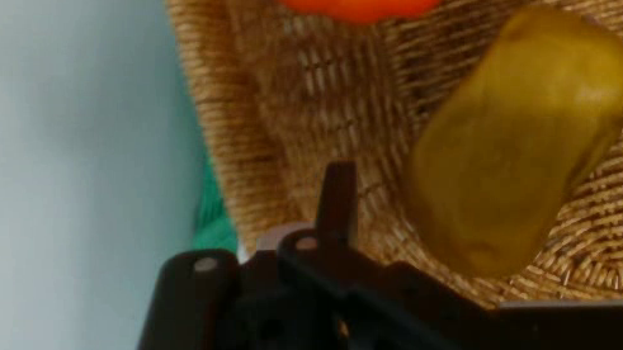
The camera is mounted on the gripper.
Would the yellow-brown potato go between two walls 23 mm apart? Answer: nope
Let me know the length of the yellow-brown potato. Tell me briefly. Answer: around 90 mm
